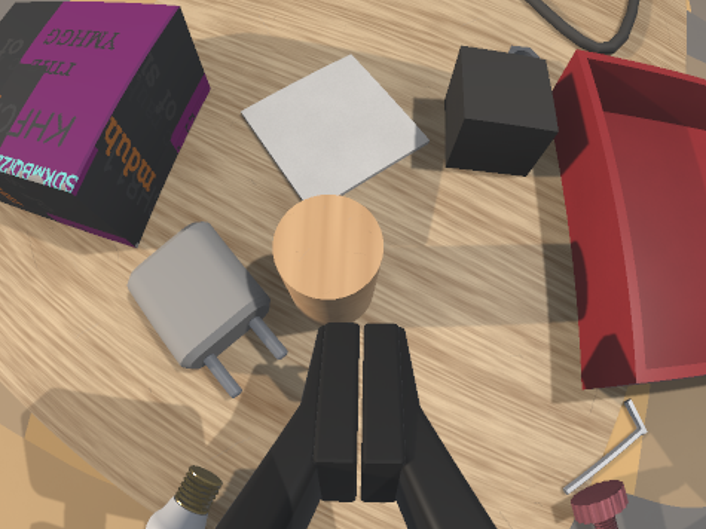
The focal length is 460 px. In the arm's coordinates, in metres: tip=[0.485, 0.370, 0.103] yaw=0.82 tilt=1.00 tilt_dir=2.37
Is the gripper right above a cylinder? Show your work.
Cylinder: at (329, 257)
Spot straight below the gripper: (356, 366)
Offset right in the picture ≈ -0.008 m
Offset up in the picture ≈ 0.024 m
Picture right, in the arm's axes = (cos(yaw), sin(yaw)) = (cos(0.82), sin(0.82)) = (0.682, 0.731)
Picture up, in the arm's axes = (-sin(yaw), cos(yaw)) = (-0.731, 0.682)
Move = offset right × picture right + offset up × picture up = -0.008 × (0.682, 0.731) + 0.024 × (-0.731, 0.682) = (-0.023, 0.011) m
Goal = tip + move = (0.485, 0.370) + (-0.023, 0.011) = (0.462, 0.381) m
Length of the move = √((-0.023)² + 0.011²) = 0.025 m
Lined up (within 0.02 m)? 0.025 ≥ 0.02, so no
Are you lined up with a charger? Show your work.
Charger: at (201, 300)
Spot straight below the gripper: (356, 366)
Offset right in the picture ≈ -0.048 m
Offset up in the picture ≈ 0.017 m
Picture right, in the arm's axes = (cos(yaw), sin(yaw)) = (cos(0.82), sin(0.82)) = (0.682, 0.731)
Picture up, in the arm's axes = (-sin(yaw), cos(yaw)) = (-0.731, 0.682)
Move = offset right × picture right + offset up × picture up = -0.048 × (0.682, 0.731) + 0.017 × (-0.731, 0.682) = (-0.045, -0.023) m
Goal = tip + move = (0.485, 0.370) + (-0.045, -0.023) = (0.440, 0.347) m
Length of the move = √((-0.045)² + (-0.023)²) = 0.051 m
Lined up (within 0.02 m)? 0.051 ≥ 0.02, so no
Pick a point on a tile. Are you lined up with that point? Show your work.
Tile: at (333, 130)
Spot straight below the gripper: (356, 366)
Offset right in the picture ≈ -0.010 m
Offset up in the picture ≈ 0.089 m
Picture right, in the arm's axes = (cos(yaw), sin(yaw)) = (cos(0.82), sin(0.82)) = (0.682, 0.731)
Picture up, in the arm's axes = (-sin(yaw), cos(yaw)) = (-0.731, 0.682)
Move = offset right × picture right + offset up × picture up = -0.010 × (0.682, 0.731) + 0.089 × (-0.731, 0.682) = (-0.072, 0.053) m
Goal = tip + move = (0.485, 0.370) + (-0.072, 0.053) = (0.413, 0.423) m
Length of the move = √((-0.072)² + 0.053²) = 0.089 m
Lined up (within 0.02 m)? 0.089 ≥ 0.02, so no
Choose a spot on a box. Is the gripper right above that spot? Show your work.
Box: at (75, 112)
Spot straight below the gripper: (356, 366)
Offset right in the picture ≈ -0.090 m
Offset up in the picture ≈ 0.066 m
Picture right, in the arm's axes = (cos(yaw), sin(yaw)) = (cos(0.82), sin(0.82)) = (0.682, 0.731)
Picture up, in the arm's axes = (-sin(yaw), cos(yaw)) = (-0.731, 0.682)
Move = offset right × picture right + offset up × picture up = -0.090 × (0.682, 0.731) + 0.066 × (-0.731, 0.682) = (-0.110, -0.021) m
Goal = tip + move = (0.485, 0.370) + (-0.110, -0.021) = (0.375, 0.349) m
Length of the move = √((-0.110)² + (-0.021)²) = 0.112 m
Lined up (within 0.02 m)? 0.112 ≥ 0.02, so no
